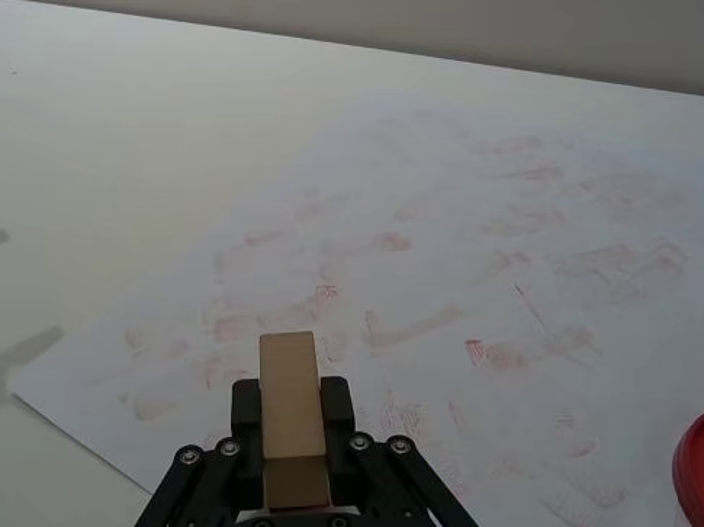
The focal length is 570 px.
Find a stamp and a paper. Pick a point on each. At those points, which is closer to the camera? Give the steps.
Stamp: at (292, 411), depth ≈ 16.3 cm
Paper: at (466, 267), depth ≈ 25.3 cm
Depths: 16.3 < 25.3
Answer: stamp
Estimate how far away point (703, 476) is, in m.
0.173
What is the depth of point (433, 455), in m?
0.188
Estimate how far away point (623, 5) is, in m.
0.359
